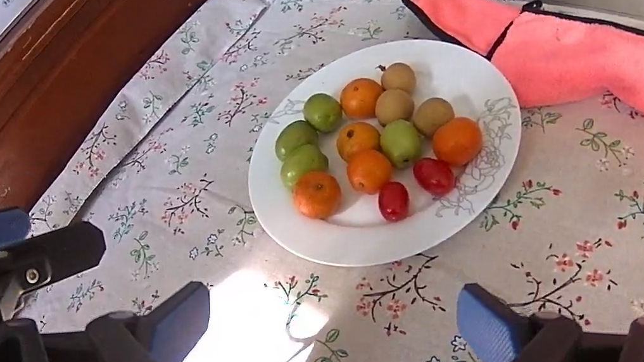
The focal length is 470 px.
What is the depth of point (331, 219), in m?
0.32
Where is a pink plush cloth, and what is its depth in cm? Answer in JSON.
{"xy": [552, 57], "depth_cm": 29.4}
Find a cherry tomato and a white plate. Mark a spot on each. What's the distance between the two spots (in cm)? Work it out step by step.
Cherry tomato: pixel (394, 197), depth ~ 29.2 cm
White plate: pixel (355, 235), depth ~ 30.0 cm
Offset across the image ~ 3.4 cm
Depth offset = 30.0 - 29.2 = 0.8 cm
Straight-line distance = sqrt(offset across the image**2 + depth offset**2) = sqrt(3.4**2 + 0.8**2) = 3.5 cm
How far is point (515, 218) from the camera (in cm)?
27.5
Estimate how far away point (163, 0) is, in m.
0.52
